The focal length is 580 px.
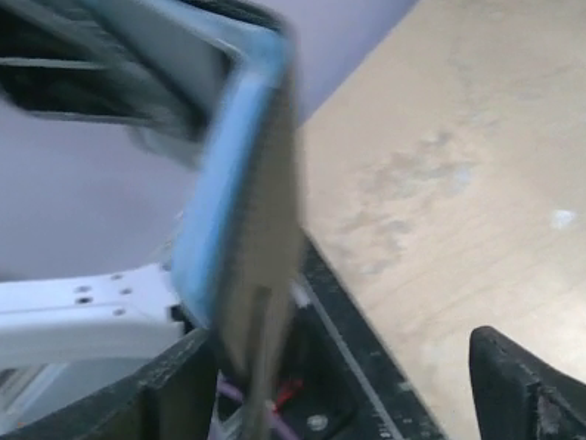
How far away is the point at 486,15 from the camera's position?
0.596m

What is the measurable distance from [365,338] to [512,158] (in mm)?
206

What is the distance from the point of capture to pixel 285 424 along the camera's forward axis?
51.5 cm

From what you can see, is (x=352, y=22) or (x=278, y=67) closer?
(x=278, y=67)

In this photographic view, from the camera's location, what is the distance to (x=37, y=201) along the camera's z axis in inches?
27.19

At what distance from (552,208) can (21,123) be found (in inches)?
20.84

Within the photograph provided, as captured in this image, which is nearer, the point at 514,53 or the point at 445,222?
the point at 445,222

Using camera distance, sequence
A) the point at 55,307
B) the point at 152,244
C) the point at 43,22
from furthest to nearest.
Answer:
the point at 152,244 > the point at 55,307 > the point at 43,22

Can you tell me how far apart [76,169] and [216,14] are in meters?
0.582

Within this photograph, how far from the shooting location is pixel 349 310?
1.780ft

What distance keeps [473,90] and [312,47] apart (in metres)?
0.219

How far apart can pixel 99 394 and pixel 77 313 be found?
0.343 m

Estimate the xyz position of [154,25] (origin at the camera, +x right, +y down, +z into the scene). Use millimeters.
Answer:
(-37, -53, 167)

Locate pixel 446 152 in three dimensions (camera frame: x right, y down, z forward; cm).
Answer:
(14.6, -6.3, 54.8)

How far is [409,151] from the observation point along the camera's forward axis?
57.9 cm

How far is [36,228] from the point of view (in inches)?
27.91

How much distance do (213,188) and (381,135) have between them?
1.625 feet

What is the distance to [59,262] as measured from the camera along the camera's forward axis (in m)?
0.745

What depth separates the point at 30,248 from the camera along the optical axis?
722 millimetres

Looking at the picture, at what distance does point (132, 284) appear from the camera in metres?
0.446

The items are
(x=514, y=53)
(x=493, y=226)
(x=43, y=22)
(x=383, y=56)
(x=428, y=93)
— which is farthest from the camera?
(x=383, y=56)

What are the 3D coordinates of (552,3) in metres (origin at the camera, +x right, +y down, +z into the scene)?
(0.246, -0.205, 0.546)

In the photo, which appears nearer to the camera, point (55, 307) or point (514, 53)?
point (55, 307)
